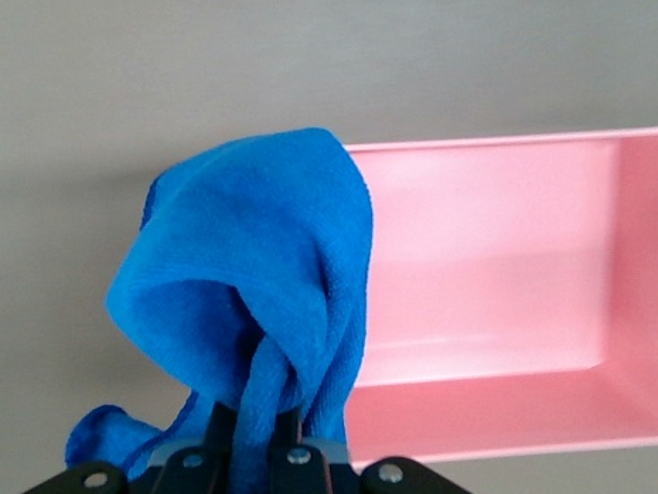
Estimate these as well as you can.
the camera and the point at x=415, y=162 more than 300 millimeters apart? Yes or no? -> yes
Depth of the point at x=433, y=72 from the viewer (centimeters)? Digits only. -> 44.7
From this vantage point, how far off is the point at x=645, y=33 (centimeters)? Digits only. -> 45.7
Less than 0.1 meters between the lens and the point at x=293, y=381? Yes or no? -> no
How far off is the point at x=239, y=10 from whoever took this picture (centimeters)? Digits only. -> 41.8
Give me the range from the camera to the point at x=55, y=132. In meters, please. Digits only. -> 0.428
